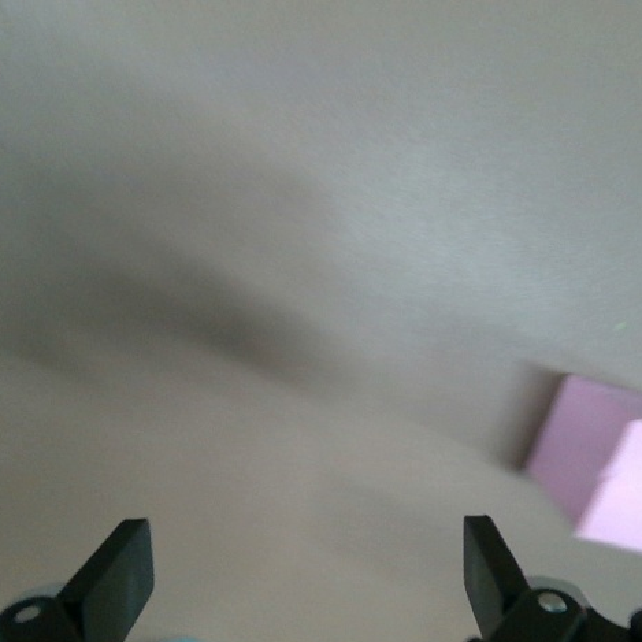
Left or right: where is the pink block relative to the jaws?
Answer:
right
